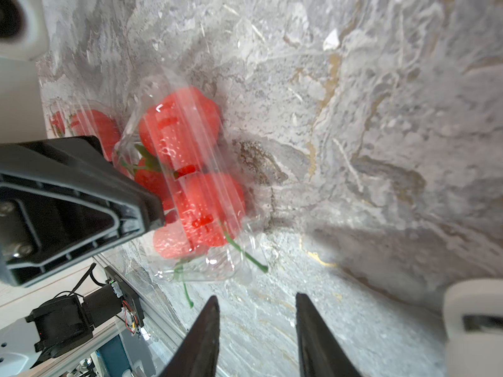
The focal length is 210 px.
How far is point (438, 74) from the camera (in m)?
0.064
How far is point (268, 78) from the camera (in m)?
0.101
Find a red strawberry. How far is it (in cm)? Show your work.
Location: (210, 190)
Endpoints: (209, 173), (211, 246)
Size in the image = √((211 - 209)² + (246 - 173)²) = 73 px
Physical size ≈ 3.8 cm
Depth = focal length · physical size / size in the image = 210 · 3.8 / 73 = 10.9 cm
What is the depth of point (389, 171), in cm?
7.9
